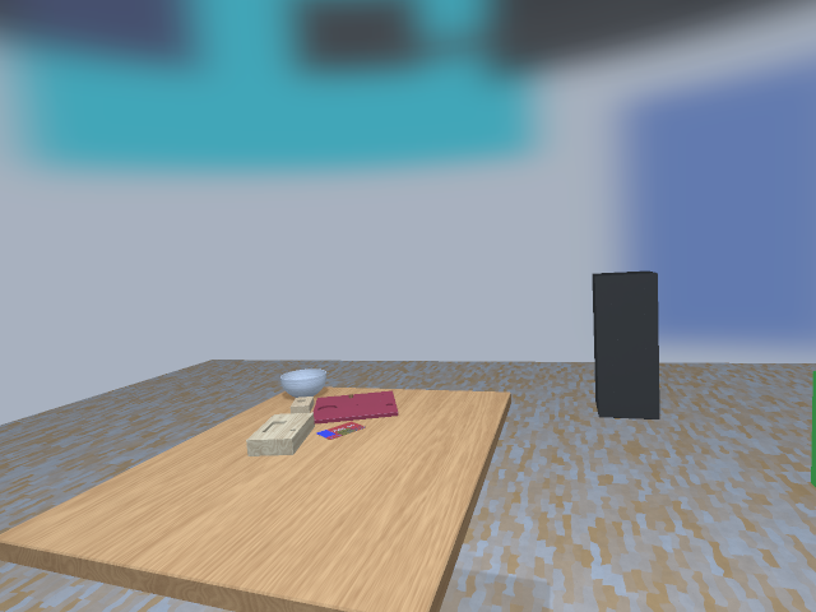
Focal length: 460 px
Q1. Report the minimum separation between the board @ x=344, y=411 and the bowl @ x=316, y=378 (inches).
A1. 0.9

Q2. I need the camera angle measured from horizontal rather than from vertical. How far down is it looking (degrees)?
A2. 6

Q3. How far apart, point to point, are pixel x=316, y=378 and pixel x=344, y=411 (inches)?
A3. 6.5

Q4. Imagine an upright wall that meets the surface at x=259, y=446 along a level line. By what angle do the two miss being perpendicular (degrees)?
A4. 89

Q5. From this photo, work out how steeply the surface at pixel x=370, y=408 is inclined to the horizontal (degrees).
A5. 1

